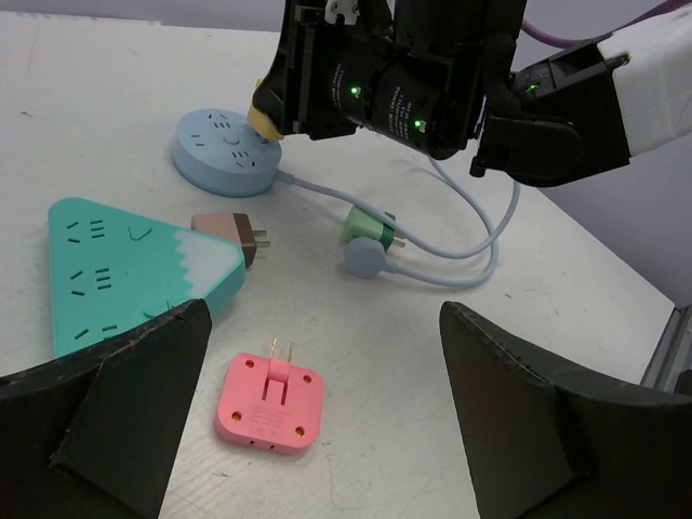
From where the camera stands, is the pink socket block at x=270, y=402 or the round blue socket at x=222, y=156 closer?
the pink socket block
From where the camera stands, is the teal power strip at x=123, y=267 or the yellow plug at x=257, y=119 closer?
the teal power strip
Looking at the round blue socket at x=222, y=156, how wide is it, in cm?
9.1 cm
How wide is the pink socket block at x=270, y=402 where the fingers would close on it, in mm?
64 mm
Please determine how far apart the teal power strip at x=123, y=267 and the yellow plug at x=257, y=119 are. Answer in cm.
20.1 cm
